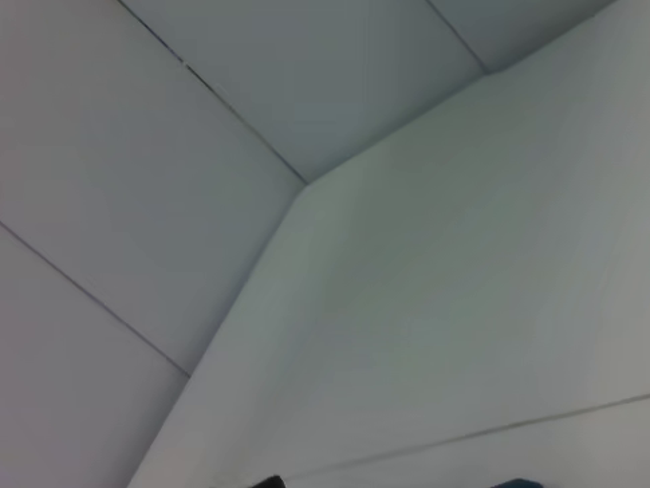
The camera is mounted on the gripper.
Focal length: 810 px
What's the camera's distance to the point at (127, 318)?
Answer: Approximately 105.8 centimetres.
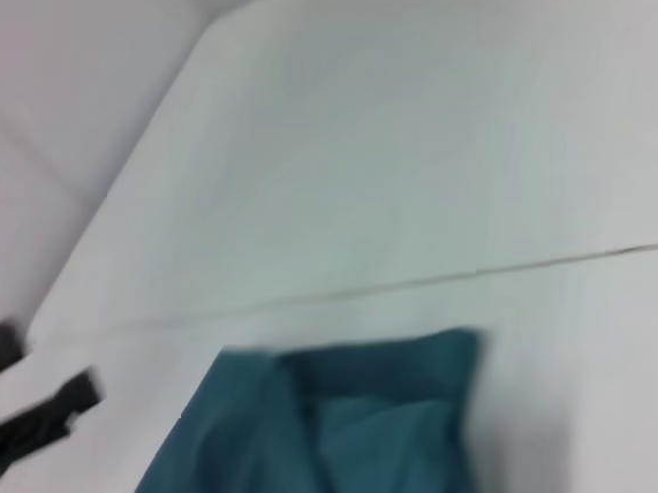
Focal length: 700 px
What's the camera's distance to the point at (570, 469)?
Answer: Approximately 33.7 centimetres.
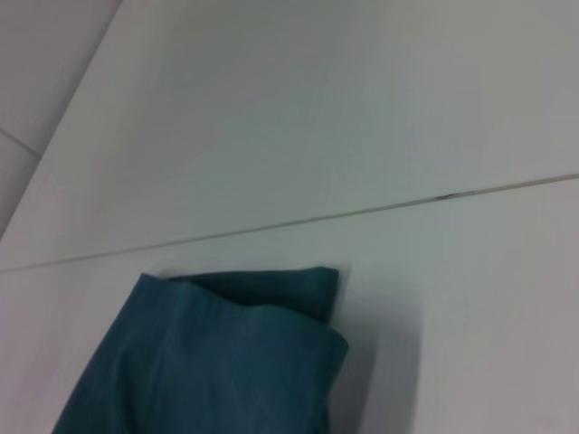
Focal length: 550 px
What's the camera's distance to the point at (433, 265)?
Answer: Approximately 36.1 centimetres.
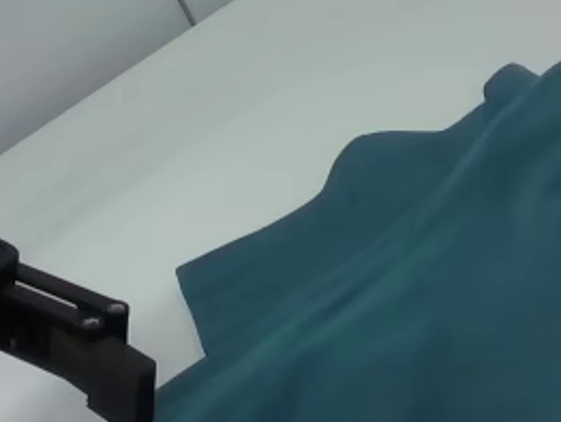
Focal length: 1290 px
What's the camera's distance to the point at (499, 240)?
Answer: Approximately 46.1 centimetres.
